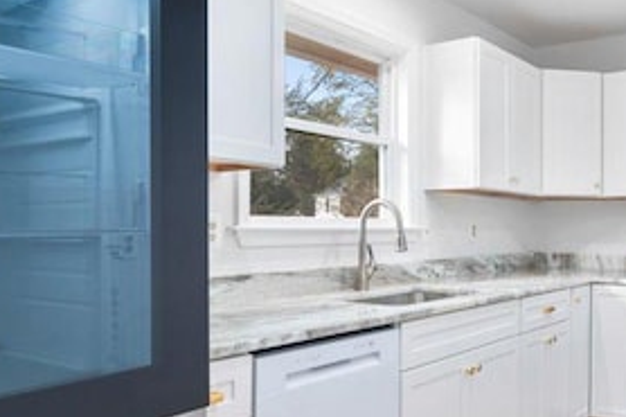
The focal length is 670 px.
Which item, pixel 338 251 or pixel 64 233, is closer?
pixel 64 233

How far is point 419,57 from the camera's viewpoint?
11.6 ft

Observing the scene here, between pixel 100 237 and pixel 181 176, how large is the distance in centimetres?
16

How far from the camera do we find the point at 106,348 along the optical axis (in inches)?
42.4

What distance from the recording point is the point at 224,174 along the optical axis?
2535 mm

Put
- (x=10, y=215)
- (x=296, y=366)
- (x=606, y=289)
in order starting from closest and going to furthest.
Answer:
(x=10, y=215)
(x=296, y=366)
(x=606, y=289)

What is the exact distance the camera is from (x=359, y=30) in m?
3.13

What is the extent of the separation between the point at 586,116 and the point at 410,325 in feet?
7.91

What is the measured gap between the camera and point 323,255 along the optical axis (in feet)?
9.69

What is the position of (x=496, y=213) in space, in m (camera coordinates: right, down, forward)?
(1.17, 0.03, 4.11)

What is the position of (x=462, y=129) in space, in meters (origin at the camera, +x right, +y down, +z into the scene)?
(0.79, -0.41, 3.43)

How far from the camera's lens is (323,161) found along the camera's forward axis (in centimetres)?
309

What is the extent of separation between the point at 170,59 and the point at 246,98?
0.91 m

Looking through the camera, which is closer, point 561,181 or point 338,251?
point 338,251

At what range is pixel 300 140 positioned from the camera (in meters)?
3.01

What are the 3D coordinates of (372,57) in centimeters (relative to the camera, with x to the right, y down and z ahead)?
(31, -75, 336)

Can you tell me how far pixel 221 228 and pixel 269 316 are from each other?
0.45 m

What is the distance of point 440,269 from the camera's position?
354cm

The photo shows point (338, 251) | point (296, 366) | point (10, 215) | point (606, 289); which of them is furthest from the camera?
point (606, 289)

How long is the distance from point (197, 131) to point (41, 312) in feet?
1.17

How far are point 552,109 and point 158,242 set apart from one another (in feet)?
11.3

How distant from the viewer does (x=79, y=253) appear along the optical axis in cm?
105

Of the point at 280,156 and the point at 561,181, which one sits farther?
the point at 561,181
